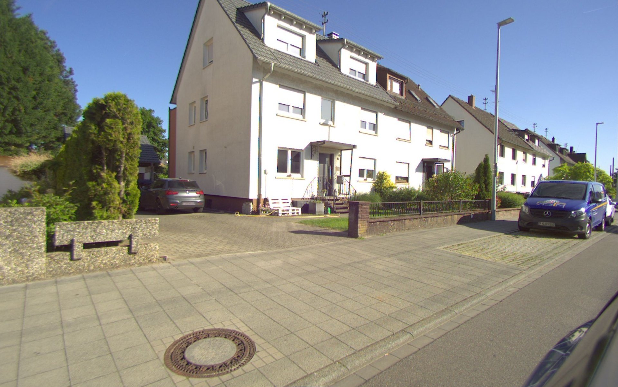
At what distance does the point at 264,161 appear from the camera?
1364 cm

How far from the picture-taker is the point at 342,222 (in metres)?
10.8

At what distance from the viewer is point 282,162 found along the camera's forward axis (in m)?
17.6

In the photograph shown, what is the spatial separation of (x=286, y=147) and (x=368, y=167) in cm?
589

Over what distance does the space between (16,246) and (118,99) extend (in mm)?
2407

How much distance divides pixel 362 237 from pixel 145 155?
67.9 feet

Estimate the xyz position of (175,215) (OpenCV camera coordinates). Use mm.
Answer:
(-4889, 917, 12043)

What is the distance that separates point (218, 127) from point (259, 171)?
3.68 metres

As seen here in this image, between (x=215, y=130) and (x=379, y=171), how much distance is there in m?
9.50

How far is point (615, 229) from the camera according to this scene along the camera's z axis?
42.4 ft

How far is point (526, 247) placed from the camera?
8.18 metres

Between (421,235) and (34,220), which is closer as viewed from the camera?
(34,220)

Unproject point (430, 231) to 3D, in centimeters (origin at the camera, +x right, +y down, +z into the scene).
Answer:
(387, 123, 987)

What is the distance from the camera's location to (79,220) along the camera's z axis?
4537 millimetres

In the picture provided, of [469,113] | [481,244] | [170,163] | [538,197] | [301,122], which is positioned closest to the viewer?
[481,244]

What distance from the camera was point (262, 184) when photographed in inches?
534

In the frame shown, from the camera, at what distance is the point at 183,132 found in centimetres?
1891

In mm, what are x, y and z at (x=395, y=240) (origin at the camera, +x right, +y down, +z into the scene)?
(2320, 1246, 8224)

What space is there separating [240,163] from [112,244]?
898cm

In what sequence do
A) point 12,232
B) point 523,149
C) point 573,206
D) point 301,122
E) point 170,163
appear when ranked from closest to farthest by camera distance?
point 12,232 → point 573,206 → point 301,122 → point 170,163 → point 523,149

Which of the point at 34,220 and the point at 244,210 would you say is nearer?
the point at 34,220

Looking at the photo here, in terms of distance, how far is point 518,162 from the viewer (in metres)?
35.2
